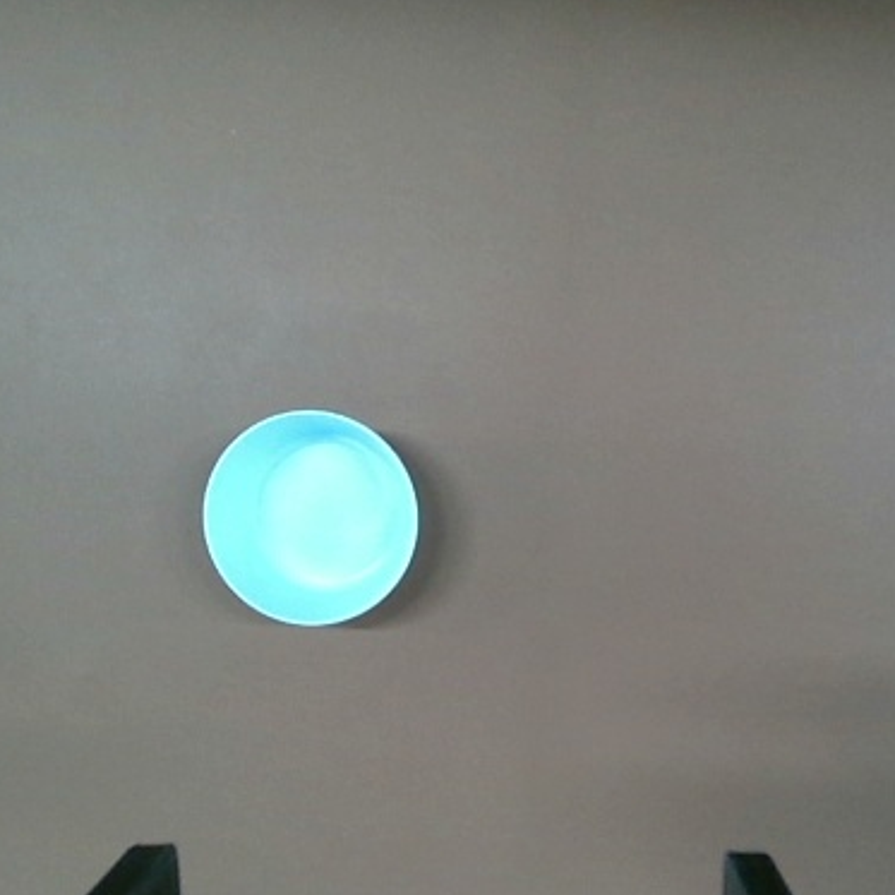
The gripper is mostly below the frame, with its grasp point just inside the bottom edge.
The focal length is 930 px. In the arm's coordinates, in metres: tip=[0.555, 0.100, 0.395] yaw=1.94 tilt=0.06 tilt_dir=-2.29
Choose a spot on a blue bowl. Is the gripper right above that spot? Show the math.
Blue bowl: pixel (310, 512)
Going straight down, the gripper lands at: (517, 591)
Offset right in the picture ≈ -0.122 m
Offset up in the picture ≈ 0.050 m
Picture right, in the arm's axes = (cos(yaw), sin(yaw)) = (cos(1.94), sin(1.94)) = (-0.361, 0.933)
Picture up, in the arm's axes = (-sin(yaw), cos(yaw)) = (-0.933, -0.361)
Move = offset right × picture right + offset up × picture up = -0.122 × (-0.361, 0.933) + 0.050 × (-0.933, -0.361) = (-0.003, -0.132) m
New position = tip + move = (0.555, 0.100) + (-0.003, -0.132) = (0.552, -0.032) m
Length of the move = √((-0.003)² + (-0.132)²) = 0.132 m
Lined up (within 0.02 m)? 0.132 ≥ 0.02, so no
